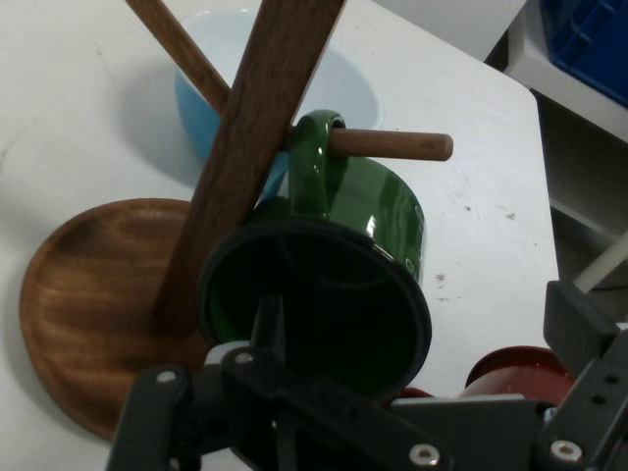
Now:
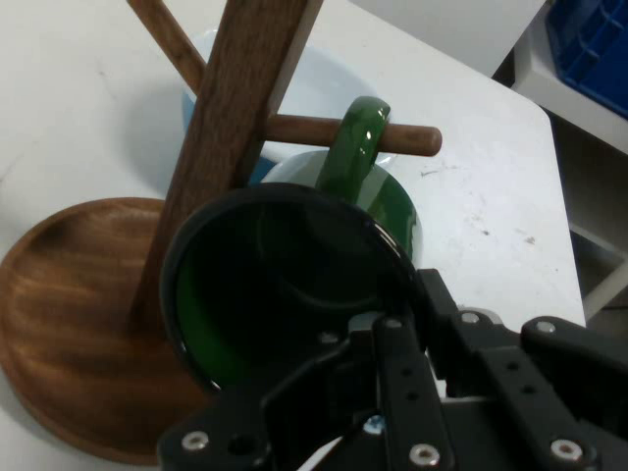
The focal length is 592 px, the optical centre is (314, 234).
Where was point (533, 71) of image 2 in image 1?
[526, 54]
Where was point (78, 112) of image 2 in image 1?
[76, 91]
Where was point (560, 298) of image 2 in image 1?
[538, 272]
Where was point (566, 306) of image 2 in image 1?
[543, 281]
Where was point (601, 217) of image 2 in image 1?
[593, 199]
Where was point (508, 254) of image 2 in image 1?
[489, 229]
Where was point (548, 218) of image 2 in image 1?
[529, 195]
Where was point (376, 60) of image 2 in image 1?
[366, 42]
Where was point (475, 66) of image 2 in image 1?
[469, 49]
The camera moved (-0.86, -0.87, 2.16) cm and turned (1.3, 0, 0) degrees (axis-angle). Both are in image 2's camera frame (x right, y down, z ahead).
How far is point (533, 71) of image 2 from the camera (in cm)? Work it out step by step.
Same point in image 1: (526, 54)
Lens distortion: small
Without the rotation = (526, 54) rotated by (-1.3, 0, 0) degrees = (525, 69)
Parallax in x = 525 - 533 = -8 px, too small to triangulate
Depth by eye ~ 106.7 cm
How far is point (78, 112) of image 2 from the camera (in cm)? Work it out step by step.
Same point in image 1: (76, 91)
Lens distortion: small
Without the rotation = (76, 91) rotated by (-1.3, 0, 0) degrees = (77, 105)
Parallax in y = 105 - 112 = -7 px, too small to triangulate
Depth by eye ~ 37.5 cm
